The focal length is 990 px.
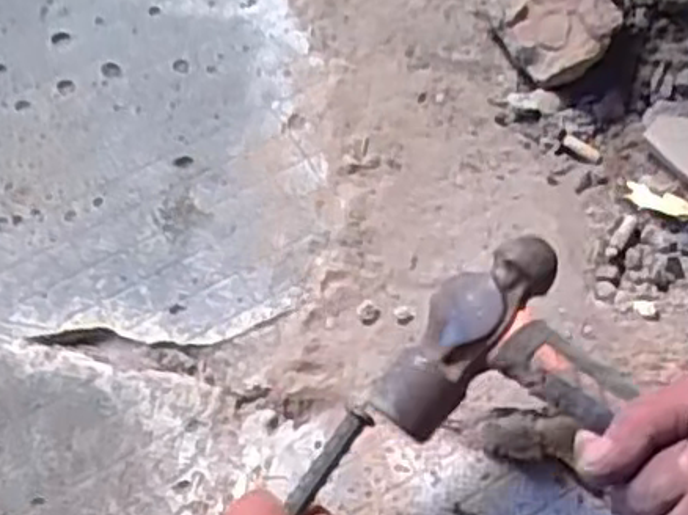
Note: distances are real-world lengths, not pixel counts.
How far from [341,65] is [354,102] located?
0.032 meters

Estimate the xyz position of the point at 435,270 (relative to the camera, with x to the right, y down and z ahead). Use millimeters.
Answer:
(57, 8, 608)

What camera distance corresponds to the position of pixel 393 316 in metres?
0.596

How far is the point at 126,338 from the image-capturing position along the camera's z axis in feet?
1.986

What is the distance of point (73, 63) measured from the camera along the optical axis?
71.3 cm

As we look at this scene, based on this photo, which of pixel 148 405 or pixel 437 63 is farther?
pixel 437 63

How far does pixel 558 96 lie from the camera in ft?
2.204

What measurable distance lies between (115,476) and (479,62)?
36.7cm

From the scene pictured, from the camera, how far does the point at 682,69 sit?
688 mm

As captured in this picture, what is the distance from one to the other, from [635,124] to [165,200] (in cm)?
32.2

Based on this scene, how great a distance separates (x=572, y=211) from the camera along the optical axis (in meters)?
0.638

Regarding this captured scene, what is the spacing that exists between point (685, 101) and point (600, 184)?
3.71 inches

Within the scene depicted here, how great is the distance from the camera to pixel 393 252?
61.8 centimetres

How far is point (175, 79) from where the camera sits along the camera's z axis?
2.288 ft

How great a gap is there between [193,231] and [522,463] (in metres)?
0.252

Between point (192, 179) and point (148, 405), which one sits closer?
point (148, 405)

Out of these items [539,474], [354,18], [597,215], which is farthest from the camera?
[354,18]

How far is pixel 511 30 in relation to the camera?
68.8cm

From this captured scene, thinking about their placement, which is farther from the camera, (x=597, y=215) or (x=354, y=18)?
(x=354, y=18)

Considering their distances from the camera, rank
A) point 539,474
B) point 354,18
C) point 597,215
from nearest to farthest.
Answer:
point 539,474
point 597,215
point 354,18

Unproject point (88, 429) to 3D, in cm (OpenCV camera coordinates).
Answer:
(-14.3, 9.6, 57.4)

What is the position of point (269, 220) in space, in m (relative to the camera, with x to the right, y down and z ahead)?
(-0.047, -0.024, 0.638)

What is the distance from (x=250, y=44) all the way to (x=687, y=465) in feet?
1.468
